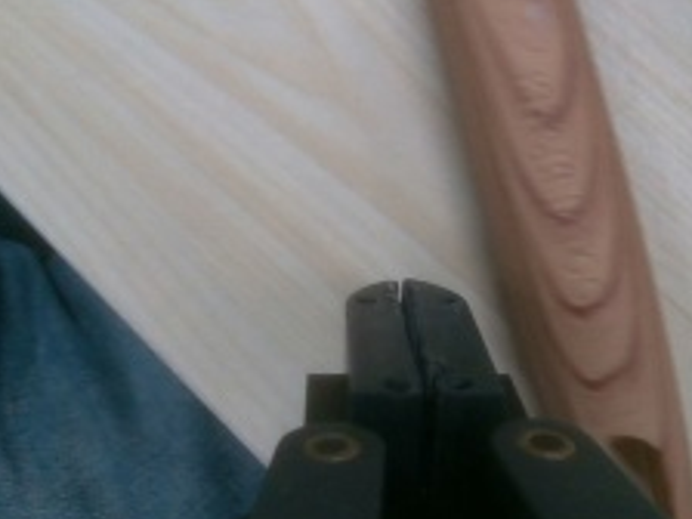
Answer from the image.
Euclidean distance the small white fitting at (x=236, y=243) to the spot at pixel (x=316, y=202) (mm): Not found
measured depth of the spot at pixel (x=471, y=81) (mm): 123
